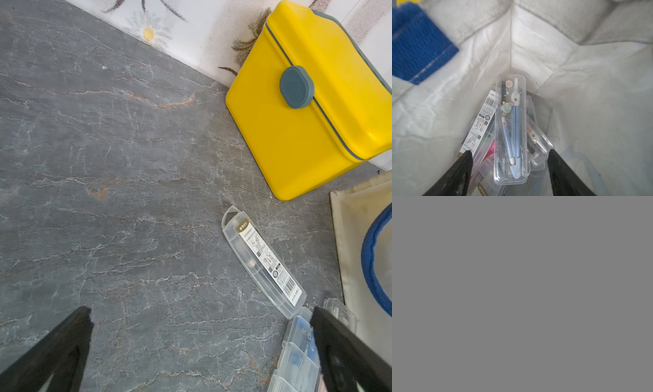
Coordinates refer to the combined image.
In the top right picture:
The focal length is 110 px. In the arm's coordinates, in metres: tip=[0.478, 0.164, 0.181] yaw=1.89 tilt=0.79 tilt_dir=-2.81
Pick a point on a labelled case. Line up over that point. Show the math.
Labelled case: pixel (482, 122)
Going straight down, the gripper lands at: (508, 149)
Offset right in the image ~ -0.042 m
Offset up in the image ~ 0.035 m
Image right, in the arm's axes = (cos(yaw), sin(yaw)) = (cos(1.89), sin(1.89)) = (-0.314, 0.949)
Image up, in the arm's axes = (-sin(yaw), cos(yaw)) = (-0.949, -0.314)
Move = offset right * image right + offset up * image up = -0.042 * (-0.314, 0.949) + 0.035 * (-0.949, -0.314) = (-0.020, -0.051) m
Goal = tip + move = (0.478, 0.164) + (-0.020, -0.051) = (0.458, 0.113) m
Distance to move = sqrt((-0.020)**2 + (-0.051)**2) = 0.055 m
Lined up before the move (within 0.02 m)? 0.055 >= 0.02, so no
